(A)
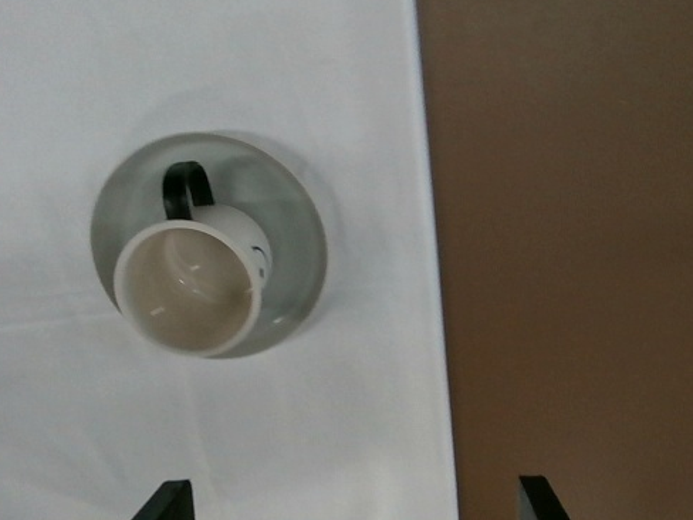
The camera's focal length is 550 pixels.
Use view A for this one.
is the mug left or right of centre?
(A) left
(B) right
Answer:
A
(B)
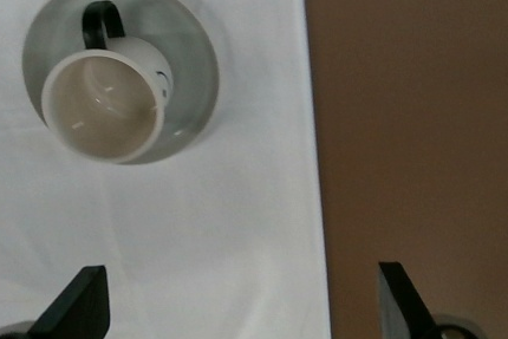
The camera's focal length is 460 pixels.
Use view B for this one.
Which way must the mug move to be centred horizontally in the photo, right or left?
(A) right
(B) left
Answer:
A
